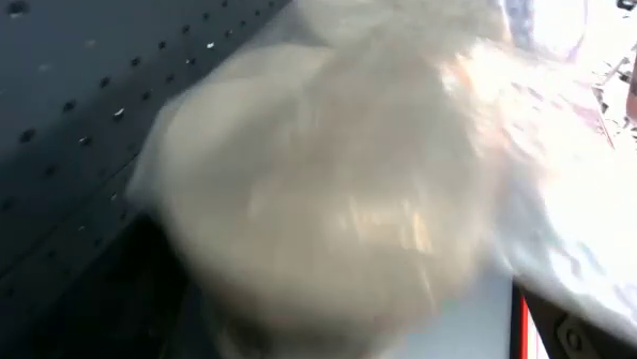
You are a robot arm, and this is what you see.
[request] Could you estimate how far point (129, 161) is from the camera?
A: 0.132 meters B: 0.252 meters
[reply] B
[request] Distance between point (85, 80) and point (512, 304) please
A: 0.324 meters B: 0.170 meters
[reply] A
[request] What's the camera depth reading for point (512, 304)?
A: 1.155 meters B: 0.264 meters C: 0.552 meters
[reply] B
